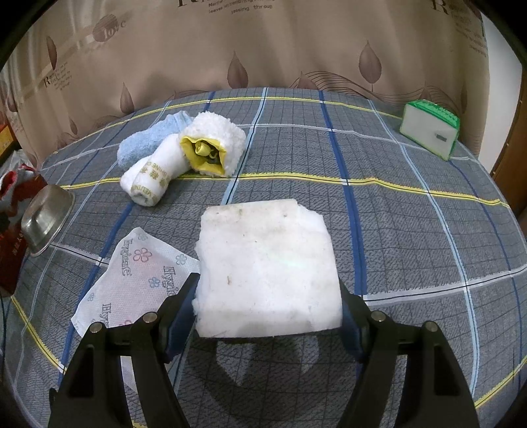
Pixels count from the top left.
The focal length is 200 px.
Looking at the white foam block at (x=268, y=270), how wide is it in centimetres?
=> 6.7 centimetres wide.
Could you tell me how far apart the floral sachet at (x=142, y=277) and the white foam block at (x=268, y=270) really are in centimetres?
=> Close to 8.3 centimetres.
